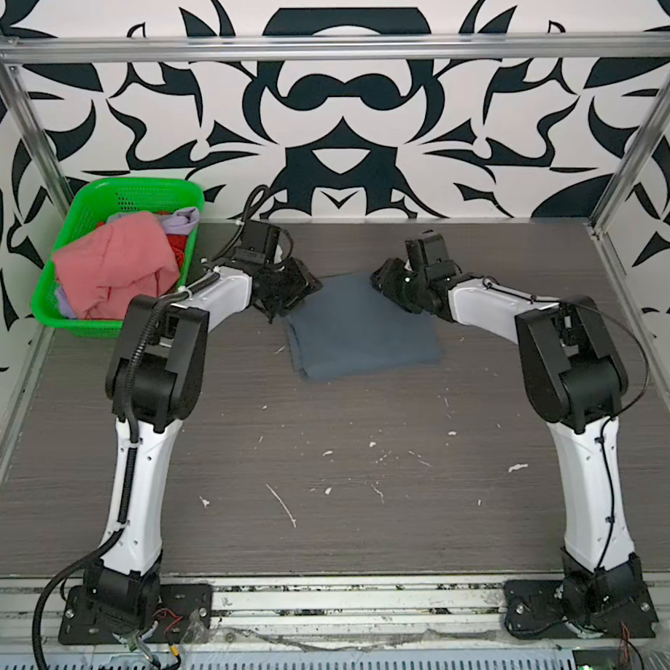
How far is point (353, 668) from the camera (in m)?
0.718
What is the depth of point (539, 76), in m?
1.023
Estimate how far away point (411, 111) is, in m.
1.074
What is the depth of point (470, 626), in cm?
74.5
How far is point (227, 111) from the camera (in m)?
1.075
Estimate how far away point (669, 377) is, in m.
1.044
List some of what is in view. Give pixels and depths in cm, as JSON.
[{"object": "green plastic basket", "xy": [98, 199], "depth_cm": 117.7}, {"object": "white slotted cable duct", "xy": [502, 665], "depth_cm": 71.9}, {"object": "aluminium frame back crossbar", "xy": [537, 40], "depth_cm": 97.9}]
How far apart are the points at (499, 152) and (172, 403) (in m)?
0.863
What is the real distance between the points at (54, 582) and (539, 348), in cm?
64.5
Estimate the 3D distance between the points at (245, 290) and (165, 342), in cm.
20.0
